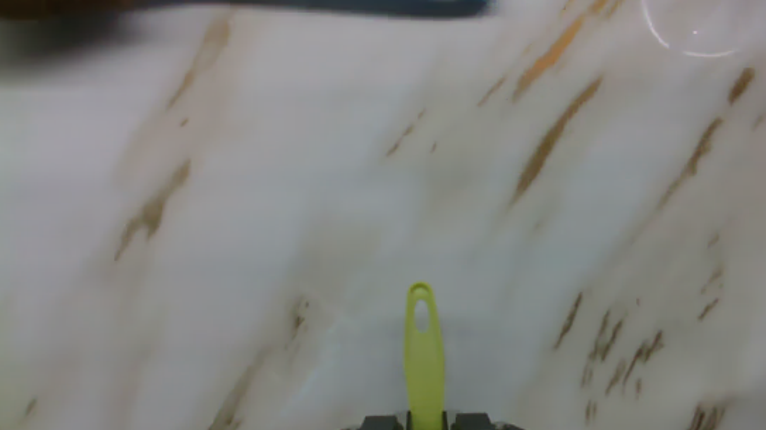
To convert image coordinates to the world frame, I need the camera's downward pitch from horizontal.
approximately 82 deg
